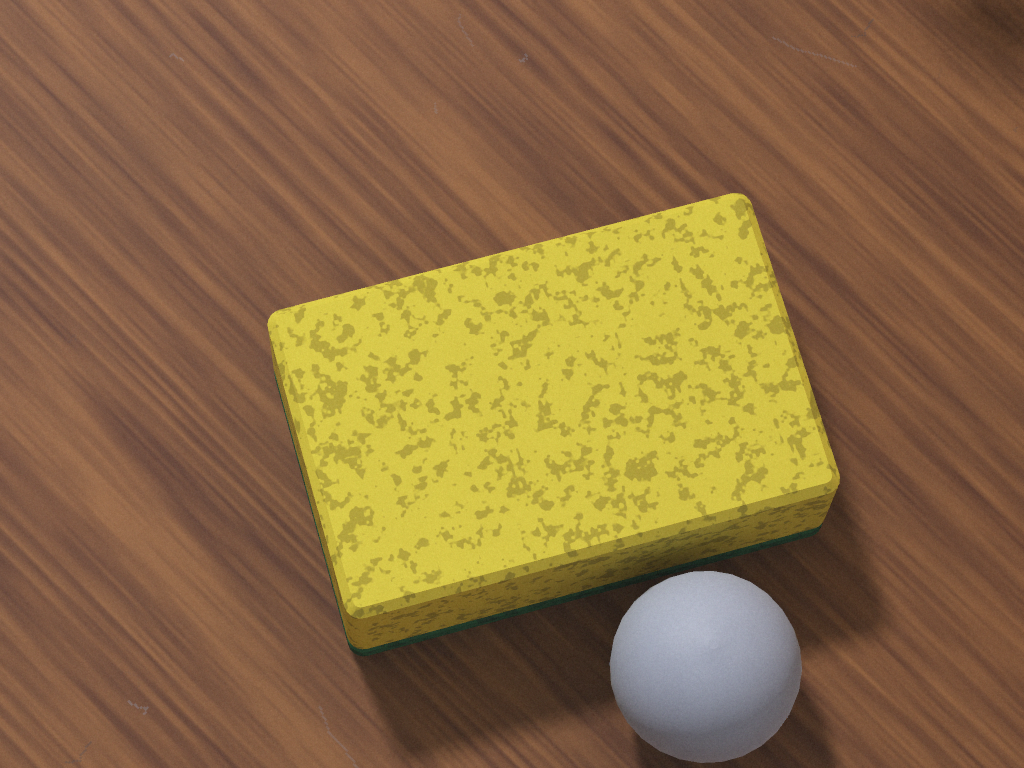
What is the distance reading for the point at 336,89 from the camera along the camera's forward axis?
0.81 meters

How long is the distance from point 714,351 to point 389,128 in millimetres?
109

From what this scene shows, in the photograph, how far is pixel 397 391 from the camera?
29.34 inches

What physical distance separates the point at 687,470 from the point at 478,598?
55 millimetres

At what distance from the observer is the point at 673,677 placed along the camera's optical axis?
0.73 m

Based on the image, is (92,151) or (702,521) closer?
(702,521)

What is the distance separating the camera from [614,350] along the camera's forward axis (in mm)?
749

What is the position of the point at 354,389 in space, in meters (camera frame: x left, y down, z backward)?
(0.035, 0.001, -0.745)

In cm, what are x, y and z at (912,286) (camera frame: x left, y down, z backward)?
(-9.6, -2.3, -79.7)

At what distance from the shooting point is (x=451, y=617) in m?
0.75

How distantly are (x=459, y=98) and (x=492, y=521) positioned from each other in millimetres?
124

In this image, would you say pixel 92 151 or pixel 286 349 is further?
pixel 92 151

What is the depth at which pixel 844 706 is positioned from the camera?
2.511 feet

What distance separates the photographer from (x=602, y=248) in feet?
2.48

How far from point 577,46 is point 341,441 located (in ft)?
0.43

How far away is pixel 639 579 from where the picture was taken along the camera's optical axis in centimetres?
76.9

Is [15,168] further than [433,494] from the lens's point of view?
Yes
